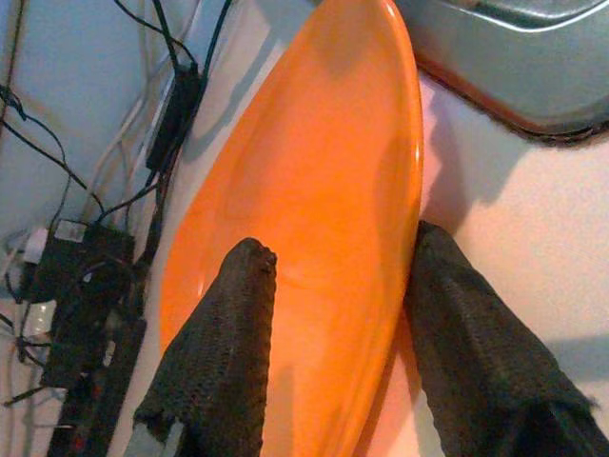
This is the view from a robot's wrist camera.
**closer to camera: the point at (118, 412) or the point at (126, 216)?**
the point at (118, 412)

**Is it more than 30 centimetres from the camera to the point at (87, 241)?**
yes

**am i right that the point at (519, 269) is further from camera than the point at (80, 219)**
no

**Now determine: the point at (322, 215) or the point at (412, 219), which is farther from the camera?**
the point at (322, 215)

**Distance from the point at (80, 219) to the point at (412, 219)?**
about 60.9 centimetres

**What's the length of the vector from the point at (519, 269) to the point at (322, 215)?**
about 8.5 centimetres

